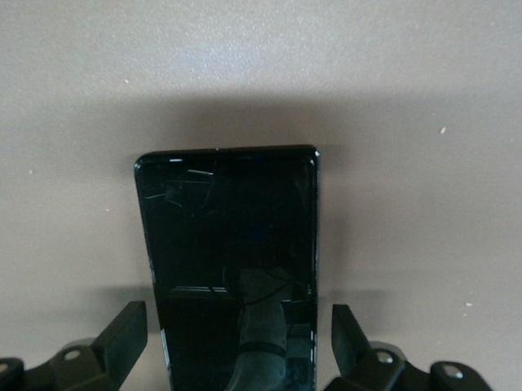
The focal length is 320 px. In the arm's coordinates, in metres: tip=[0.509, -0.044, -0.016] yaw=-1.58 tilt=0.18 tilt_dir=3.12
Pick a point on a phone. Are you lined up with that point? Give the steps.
Phone: at (230, 269)
Where the gripper would land: (242, 311)
Offset right in the picture: about -0.002 m
Offset up in the picture: about 0.039 m
Picture right, in the arm's axes = (cos(yaw), sin(yaw)) = (cos(-1.58), sin(-1.58)) = (-0.009, -1.000)
Picture up, in the arm's axes = (-sin(yaw), cos(yaw)) = (1.000, -0.009)
Move = offset right * picture right + offset up * picture up = -0.002 * (-0.009, -1.000) + 0.039 * (1.000, -0.009) = (0.039, 0.002) m
Target = tip + move = (0.509, -0.044) + (0.039, 0.002) = (0.548, -0.042) m
Distance to move = sqrt(0.039^2 + 0.002^2) = 0.039 m
Lined up (within 0.02 m)? 0.039 >= 0.02, so no
